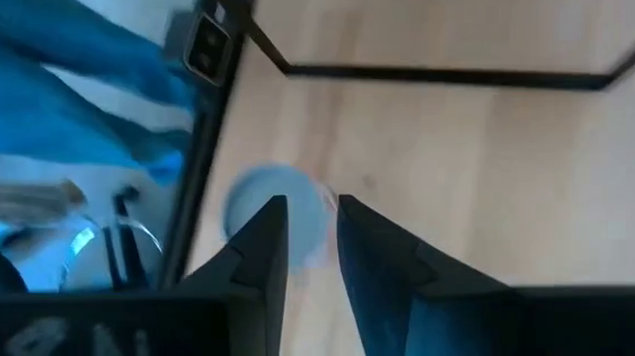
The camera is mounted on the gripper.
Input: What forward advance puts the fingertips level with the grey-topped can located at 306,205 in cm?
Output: around 8.6 centimeters
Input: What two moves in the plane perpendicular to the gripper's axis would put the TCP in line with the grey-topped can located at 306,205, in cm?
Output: right by 0.2 centimeters and down by 4.7 centimeters
